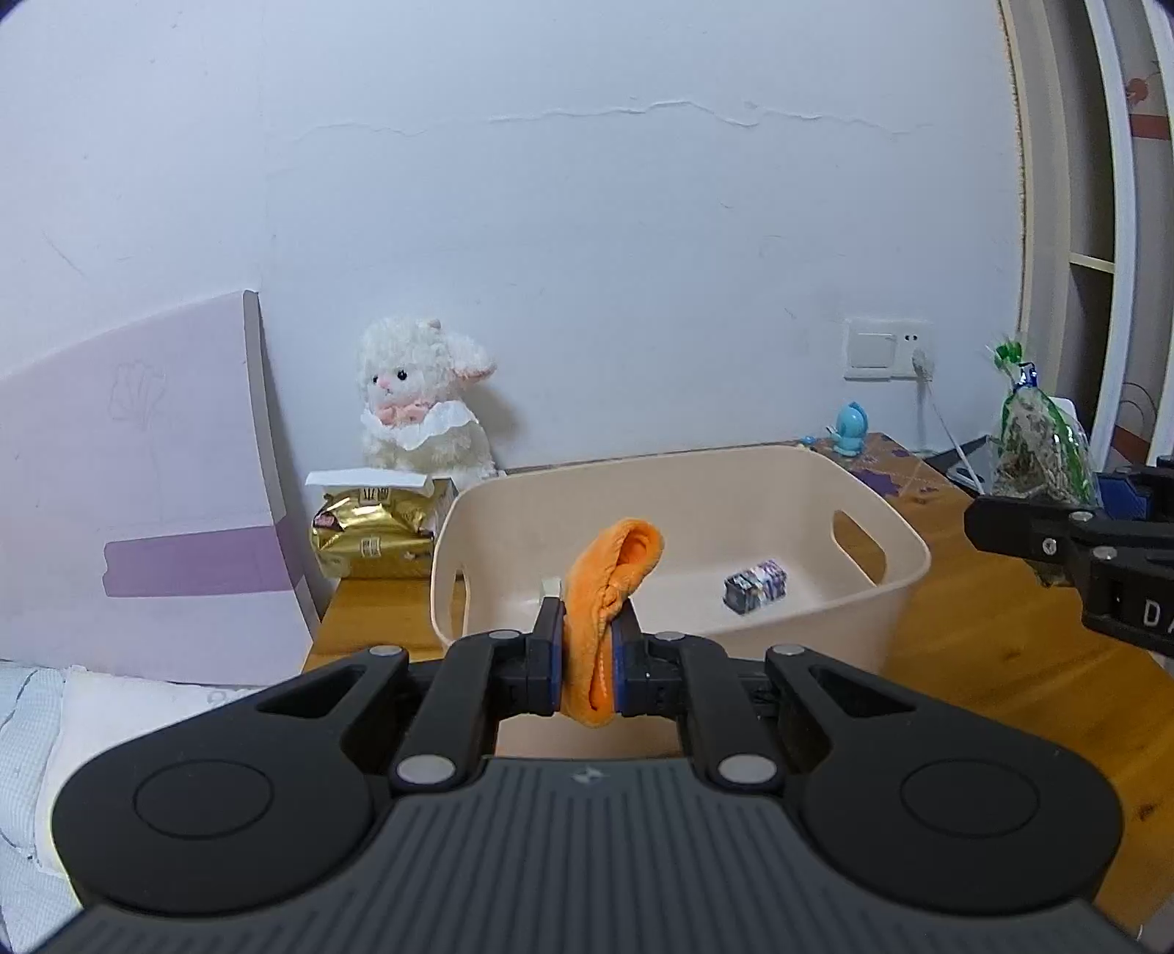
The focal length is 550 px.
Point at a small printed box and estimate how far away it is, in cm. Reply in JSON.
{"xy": [756, 584], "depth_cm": 41.4}
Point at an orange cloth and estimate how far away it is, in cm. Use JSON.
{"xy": [613, 588], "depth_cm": 13.4}
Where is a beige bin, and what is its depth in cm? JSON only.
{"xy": [892, 525], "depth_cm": 32.4}
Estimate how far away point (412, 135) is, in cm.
52.4
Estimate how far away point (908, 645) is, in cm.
36.4
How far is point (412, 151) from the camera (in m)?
0.53
